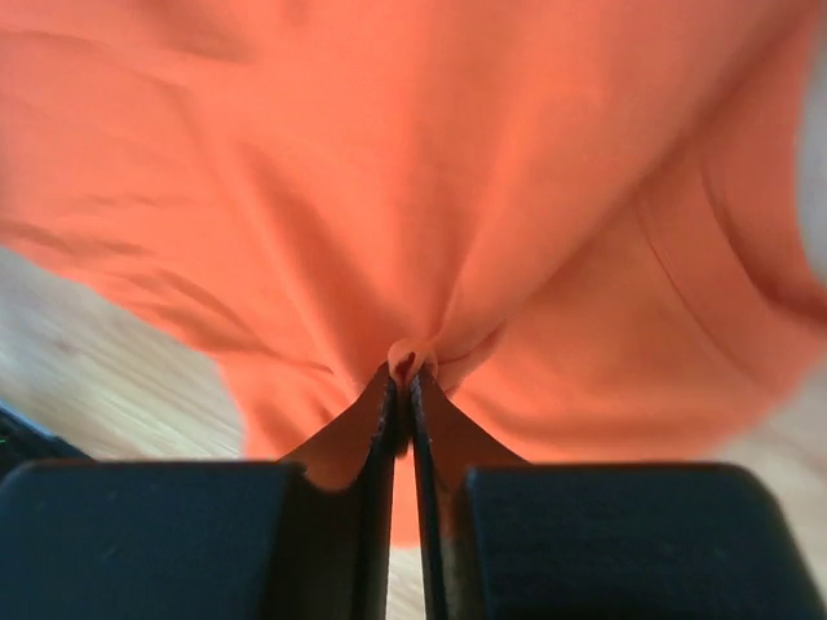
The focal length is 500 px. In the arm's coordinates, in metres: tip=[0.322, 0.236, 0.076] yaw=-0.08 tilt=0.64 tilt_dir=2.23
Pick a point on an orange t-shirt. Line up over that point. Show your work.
Orange t-shirt: at (540, 190)
Going straight down, the gripper lands at: (451, 328)
Error right in the picture ≈ 0.027 m
Error up in the picture ≈ 0.051 m
Picture right, in the arm's axes = (cos(yaw), sin(yaw)) = (cos(-0.08), sin(-0.08)) = (0.997, -0.080)
Picture up, in the arm's axes = (-sin(yaw), cos(yaw)) = (0.080, 0.997)
Move = error right × picture right + error up × picture up = 0.027 × (0.997, -0.080) + 0.051 × (0.080, 0.997) = (0.031, 0.049) m
Target = tip + move = (0.322, 0.236) + (0.031, 0.049) = (0.353, 0.285) m
Distance to move = √(0.031² + 0.049²) = 0.058 m
Lined up already (within 0.02 m)? 0.058 ≥ 0.02, so no
